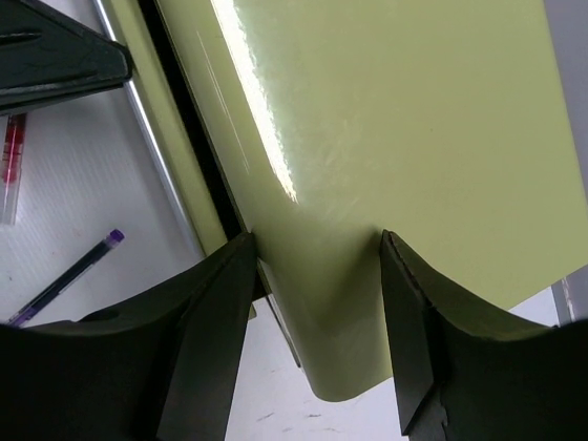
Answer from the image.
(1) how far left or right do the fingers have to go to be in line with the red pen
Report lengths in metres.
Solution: left 0.218 m
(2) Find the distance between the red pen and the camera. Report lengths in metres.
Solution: 0.281 m
